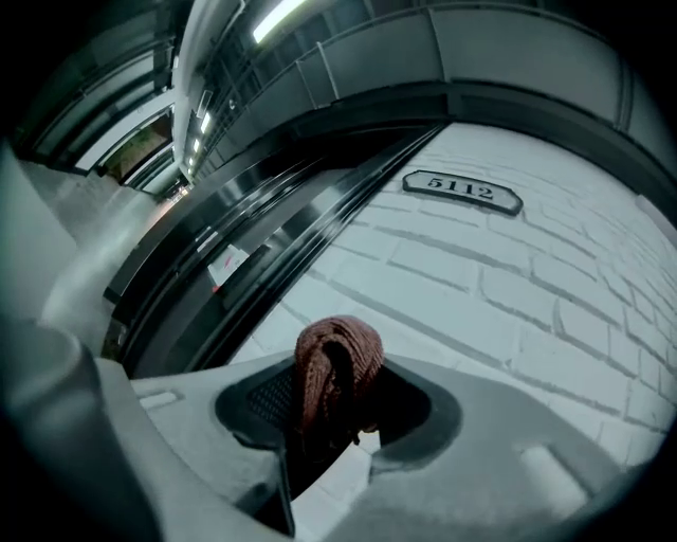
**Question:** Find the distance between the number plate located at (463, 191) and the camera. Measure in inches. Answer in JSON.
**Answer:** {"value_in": 10.4}

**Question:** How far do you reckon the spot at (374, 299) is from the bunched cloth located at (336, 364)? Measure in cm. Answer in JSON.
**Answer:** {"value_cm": 13.4}

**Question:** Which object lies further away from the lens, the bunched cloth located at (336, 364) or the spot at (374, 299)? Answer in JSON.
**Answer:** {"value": "spot at (374, 299)"}

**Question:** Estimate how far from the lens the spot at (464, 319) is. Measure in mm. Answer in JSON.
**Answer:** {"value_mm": 146}

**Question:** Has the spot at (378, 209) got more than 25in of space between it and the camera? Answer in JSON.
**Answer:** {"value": false}

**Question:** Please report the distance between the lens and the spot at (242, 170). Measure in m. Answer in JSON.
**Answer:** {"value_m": 1.661}

